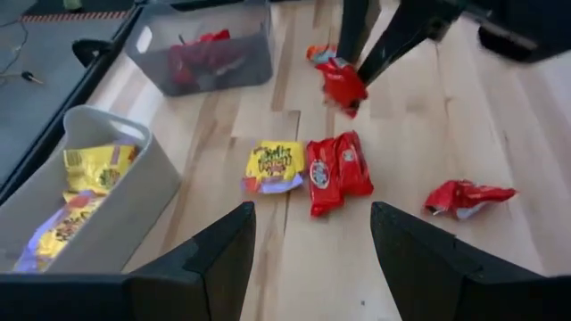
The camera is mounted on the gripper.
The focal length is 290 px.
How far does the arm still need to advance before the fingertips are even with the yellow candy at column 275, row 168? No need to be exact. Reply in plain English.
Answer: Along the gripper's pointing direction, the yellow candy at column 275, row 168 lies ahead of the fingertips by 20 centimetres.
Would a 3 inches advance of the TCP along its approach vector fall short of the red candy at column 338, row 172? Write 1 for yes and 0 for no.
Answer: 1
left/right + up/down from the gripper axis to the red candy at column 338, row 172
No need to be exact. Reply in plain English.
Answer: To center the red candy at column 338, row 172 on the tool axis, the gripper moves 4 centimetres right and 6 centimetres down.
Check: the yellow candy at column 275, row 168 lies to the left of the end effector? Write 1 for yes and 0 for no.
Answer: 1
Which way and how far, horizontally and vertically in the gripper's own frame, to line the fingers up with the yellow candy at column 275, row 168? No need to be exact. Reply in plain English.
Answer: The in-plane displacement from the gripper axis to the yellow candy at column 275, row 168 amounts to 2 centimetres left and 6 centimetres down.
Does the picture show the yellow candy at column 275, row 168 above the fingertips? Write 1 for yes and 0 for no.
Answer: 1.
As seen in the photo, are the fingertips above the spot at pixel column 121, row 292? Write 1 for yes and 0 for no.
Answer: 1.
